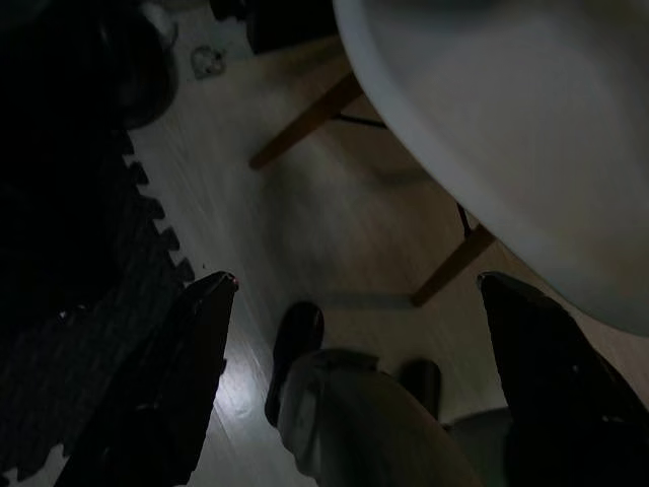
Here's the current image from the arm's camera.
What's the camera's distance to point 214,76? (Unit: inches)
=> ~26.2 in
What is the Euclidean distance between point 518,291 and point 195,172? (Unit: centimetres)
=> ~60.9 cm
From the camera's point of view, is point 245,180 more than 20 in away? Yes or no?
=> yes
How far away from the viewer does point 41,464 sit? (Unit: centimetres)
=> ~55.6 cm
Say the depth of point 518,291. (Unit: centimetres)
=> ~9.5 cm
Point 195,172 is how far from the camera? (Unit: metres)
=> ~0.638 m
